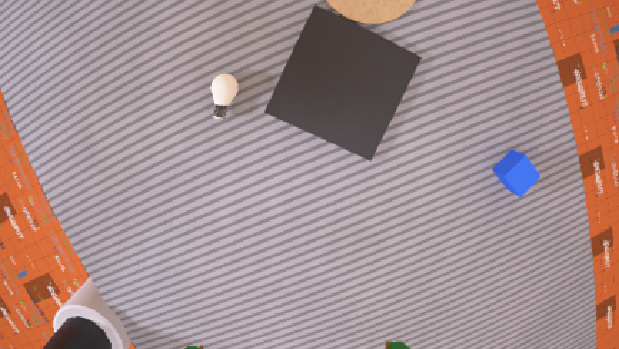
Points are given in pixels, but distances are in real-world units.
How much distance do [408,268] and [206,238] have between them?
0.196 m

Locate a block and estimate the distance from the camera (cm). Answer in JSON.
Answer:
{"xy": [516, 172], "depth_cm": 33.7}

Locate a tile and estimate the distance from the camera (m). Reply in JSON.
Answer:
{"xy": [342, 83], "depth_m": 0.339}

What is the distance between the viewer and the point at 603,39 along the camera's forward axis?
1090mm

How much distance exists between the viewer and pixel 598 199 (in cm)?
122.1

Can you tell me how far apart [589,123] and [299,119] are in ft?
4.126

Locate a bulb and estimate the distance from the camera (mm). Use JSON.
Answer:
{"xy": [223, 93], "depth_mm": 325}

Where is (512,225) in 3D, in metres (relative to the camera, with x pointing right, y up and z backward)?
(0.205, -0.050, -0.378)

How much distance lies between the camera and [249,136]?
355 mm

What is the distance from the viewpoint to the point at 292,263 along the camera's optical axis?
0.384 meters

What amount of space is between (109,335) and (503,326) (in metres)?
0.436

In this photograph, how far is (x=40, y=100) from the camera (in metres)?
0.343

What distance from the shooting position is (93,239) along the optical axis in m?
0.377

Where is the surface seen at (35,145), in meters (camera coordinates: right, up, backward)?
(-0.278, 0.032, -0.353)

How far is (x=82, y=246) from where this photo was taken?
37.8 centimetres

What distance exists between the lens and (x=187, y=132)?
354 mm
